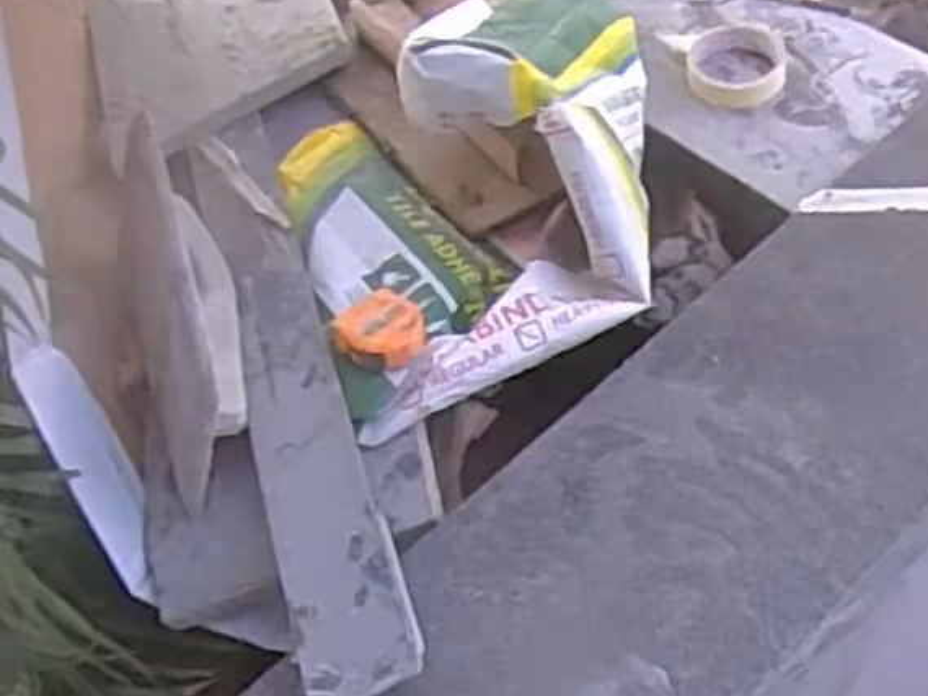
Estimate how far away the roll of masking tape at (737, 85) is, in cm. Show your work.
Opposite edges: (684, 65), (788, 65)
True span: about 9.1 cm
Apparent span = 788 - 684 = 104 px
Focal length: about 1130 px
Depth = focal length * true span / apparent span = 1130 * 9.1 / 104 = 98.9 cm
